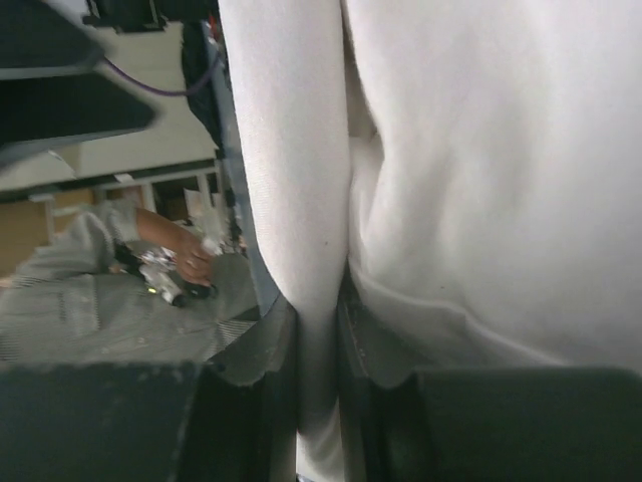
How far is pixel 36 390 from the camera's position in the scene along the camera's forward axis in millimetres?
32

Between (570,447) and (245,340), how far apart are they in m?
0.073

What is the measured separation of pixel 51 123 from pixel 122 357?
1.002m

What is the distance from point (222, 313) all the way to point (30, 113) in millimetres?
991

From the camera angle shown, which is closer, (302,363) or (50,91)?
(302,363)

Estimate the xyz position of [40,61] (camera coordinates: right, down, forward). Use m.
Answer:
(-0.104, -0.066, 0.140)

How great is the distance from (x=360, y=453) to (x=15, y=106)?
8.99 inches

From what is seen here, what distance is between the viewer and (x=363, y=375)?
6.8 cm

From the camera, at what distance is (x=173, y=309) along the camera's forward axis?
3.682 ft

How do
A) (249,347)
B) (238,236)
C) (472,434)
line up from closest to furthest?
(472,434), (249,347), (238,236)

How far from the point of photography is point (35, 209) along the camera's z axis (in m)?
2.659

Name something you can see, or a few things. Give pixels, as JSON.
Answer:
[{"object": "white cloth", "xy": [480, 182]}]

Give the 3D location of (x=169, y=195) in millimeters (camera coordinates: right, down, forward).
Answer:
(-1224, -375, 3031)

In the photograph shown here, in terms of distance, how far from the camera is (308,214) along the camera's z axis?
0.113 metres

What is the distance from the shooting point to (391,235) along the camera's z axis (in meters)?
0.117

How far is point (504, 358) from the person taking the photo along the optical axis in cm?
10.6

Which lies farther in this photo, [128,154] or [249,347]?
[128,154]

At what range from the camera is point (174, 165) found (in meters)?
2.779
